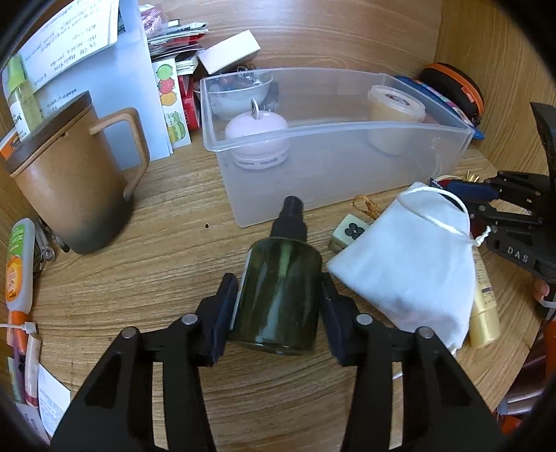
The dark green bottle doesn't move. Which way, right or left, does the white drawstring pouch need to travel in the image to reach it?
Left
Is the dark green bottle too wide for fingers limited to a 9 cm opening? Answer yes or no.
No
